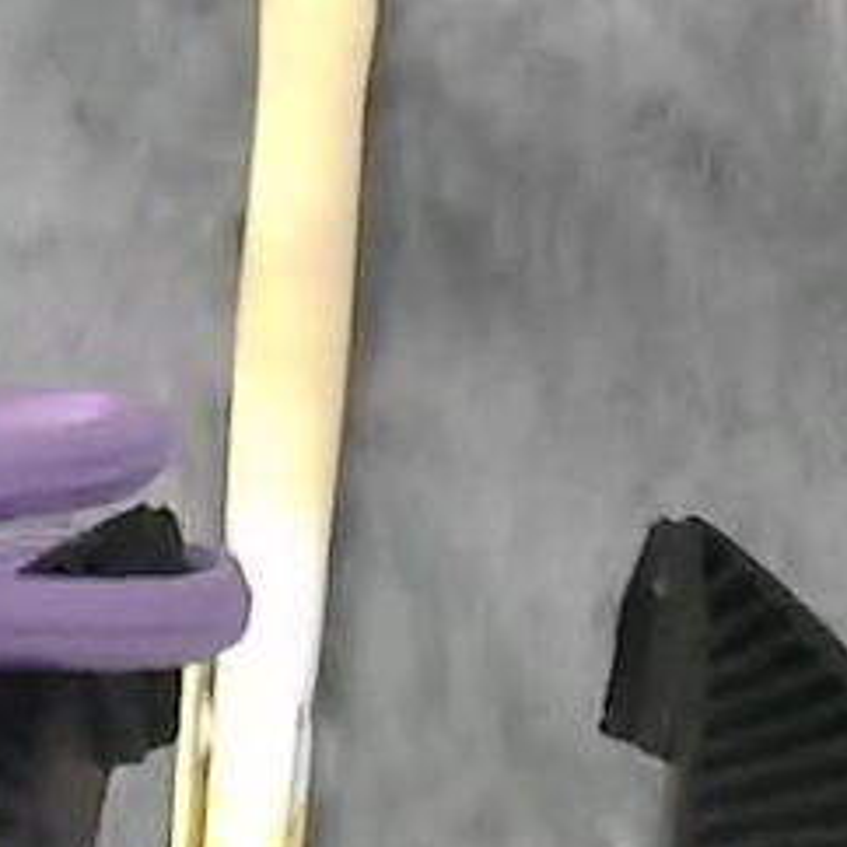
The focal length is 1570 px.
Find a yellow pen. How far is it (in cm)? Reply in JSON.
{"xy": [302, 236], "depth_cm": 15.9}
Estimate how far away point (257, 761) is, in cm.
16.9
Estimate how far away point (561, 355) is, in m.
0.167
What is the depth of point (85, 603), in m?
0.110
